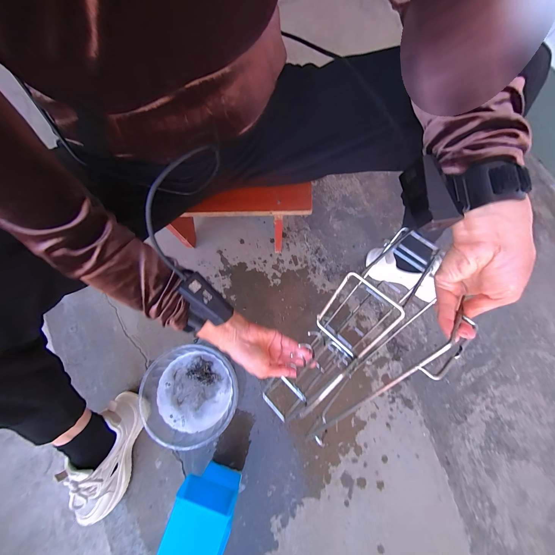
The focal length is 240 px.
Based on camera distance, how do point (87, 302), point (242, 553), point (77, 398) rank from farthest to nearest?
point (87, 302), point (242, 553), point (77, 398)

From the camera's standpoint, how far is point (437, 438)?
0.56 metres

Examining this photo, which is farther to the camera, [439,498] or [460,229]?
[439,498]

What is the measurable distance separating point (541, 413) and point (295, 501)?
24.57 inches

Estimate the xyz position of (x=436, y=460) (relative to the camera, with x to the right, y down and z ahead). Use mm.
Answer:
(372, 427, 555)

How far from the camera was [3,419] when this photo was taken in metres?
0.33

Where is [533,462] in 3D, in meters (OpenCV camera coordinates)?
(0.594, 0.429, 0.551)

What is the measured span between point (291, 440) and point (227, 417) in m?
0.17

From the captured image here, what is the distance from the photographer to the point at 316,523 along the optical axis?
52.8 cm

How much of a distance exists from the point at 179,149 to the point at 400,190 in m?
0.63

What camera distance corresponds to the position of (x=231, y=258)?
666mm

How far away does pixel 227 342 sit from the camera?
0.34 meters

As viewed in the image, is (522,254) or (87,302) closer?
(522,254)

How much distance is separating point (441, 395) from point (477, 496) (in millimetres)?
219

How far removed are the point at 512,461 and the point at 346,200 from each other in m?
0.76

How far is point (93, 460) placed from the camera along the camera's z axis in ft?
1.55

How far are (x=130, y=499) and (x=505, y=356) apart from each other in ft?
3.16

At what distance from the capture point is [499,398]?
578mm

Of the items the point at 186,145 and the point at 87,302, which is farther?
the point at 87,302

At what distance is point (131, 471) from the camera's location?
55.3 cm

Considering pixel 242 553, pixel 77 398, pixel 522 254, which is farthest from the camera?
pixel 242 553

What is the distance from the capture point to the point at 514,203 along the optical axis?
0.673ft

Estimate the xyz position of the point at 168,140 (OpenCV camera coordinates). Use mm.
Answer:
(-128, -162, 281)
